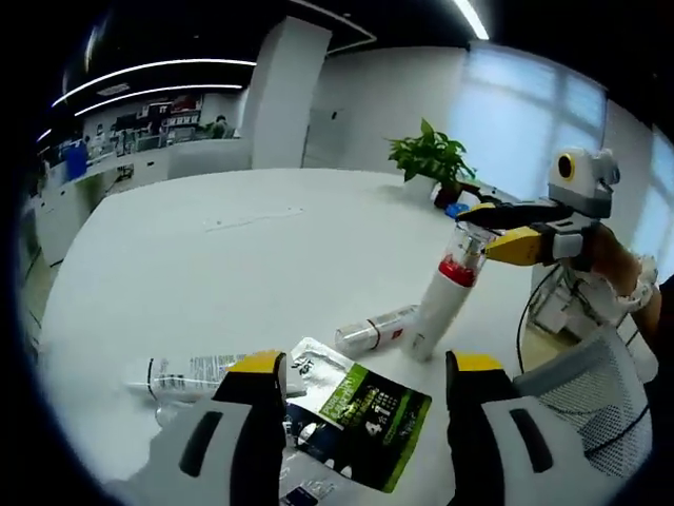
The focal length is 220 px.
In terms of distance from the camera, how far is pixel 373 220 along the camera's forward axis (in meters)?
0.621

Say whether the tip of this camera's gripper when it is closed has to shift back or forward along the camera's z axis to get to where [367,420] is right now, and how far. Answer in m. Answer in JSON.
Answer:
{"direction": "forward", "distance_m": 0.043}

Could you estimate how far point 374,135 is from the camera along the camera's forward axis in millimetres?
2384

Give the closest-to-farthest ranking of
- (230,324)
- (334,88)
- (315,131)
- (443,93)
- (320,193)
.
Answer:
(230,324)
(320,193)
(443,93)
(334,88)
(315,131)

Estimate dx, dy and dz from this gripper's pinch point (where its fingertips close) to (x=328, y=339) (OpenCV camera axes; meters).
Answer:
(-0.034, 0.044, 0.124)

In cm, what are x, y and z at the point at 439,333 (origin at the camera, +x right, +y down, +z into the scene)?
(8.7, 8.0, 22.2)

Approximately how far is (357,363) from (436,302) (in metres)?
0.108

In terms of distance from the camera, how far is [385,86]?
208.1 centimetres

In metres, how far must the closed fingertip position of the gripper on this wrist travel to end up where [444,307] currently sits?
0.116

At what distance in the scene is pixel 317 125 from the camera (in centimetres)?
288.8

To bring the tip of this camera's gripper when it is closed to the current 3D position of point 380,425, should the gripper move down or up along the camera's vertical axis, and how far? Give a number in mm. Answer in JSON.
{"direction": "down", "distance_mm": 104}

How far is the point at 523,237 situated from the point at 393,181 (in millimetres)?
1251

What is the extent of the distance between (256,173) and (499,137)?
6.653 feet

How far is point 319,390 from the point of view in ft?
0.609

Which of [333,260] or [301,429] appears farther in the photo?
[333,260]

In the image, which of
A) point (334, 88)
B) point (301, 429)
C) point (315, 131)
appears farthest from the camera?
point (315, 131)

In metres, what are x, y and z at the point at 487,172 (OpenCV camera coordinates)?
(1.206, -0.820, 1.733)

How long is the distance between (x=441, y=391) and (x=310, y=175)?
3.271 feet

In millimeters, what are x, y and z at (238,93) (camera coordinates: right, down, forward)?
(-2992, -4115, 3744)

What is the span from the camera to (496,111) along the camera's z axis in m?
1.452

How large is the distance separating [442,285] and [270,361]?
16.2 cm

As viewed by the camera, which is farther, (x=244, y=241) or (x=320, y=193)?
(x=320, y=193)

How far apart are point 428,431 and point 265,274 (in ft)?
0.990

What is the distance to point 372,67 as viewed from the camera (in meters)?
2.096

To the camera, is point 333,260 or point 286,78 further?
point 286,78

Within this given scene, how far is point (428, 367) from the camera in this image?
0.783 feet

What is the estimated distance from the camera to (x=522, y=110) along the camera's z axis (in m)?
1.275
